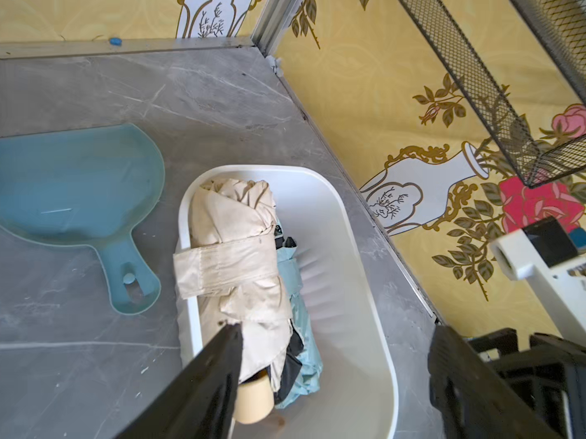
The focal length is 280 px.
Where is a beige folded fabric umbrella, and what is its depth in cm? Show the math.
Location: (234, 252)
Endpoints: (180, 296), (281, 280)
Apparent size = √((281 − 180)² + (296 − 280)²) = 102 px
Physical size ≈ 6.8 cm
Distance = focal length × physical size ÷ apparent size = 280 × 6.8 ÷ 102 = 18.7 cm
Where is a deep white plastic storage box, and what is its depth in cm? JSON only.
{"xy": [333, 287], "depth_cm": 31.4}
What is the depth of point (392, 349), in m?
0.433
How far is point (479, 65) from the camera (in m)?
0.366
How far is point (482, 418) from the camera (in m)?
0.066
